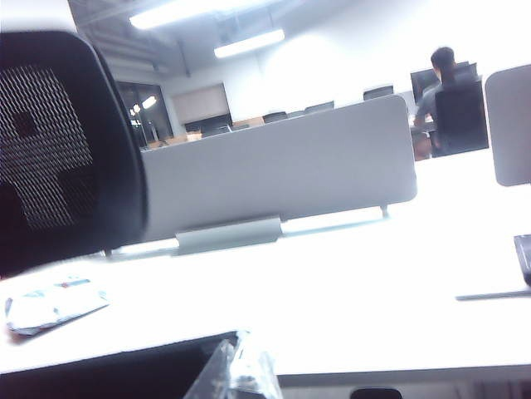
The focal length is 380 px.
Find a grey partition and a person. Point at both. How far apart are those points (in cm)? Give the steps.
Grey partition: pixel (282, 179), depth: about 118.6 cm
Person: pixel (445, 84), depth: about 325.6 cm
Gap across the image: about 172.7 cm
Depth gap = 325.6 - 118.6 = 207.0 cm
Total distance = sqrt(gap across the image^2 + depth gap^2) = sqrt(172.7^2 + 207.0^2) = 269.6 cm
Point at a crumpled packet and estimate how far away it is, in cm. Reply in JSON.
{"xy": [50, 303], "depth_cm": 93.8}
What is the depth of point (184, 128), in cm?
688.3
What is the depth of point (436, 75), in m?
3.468
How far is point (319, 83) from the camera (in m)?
5.825
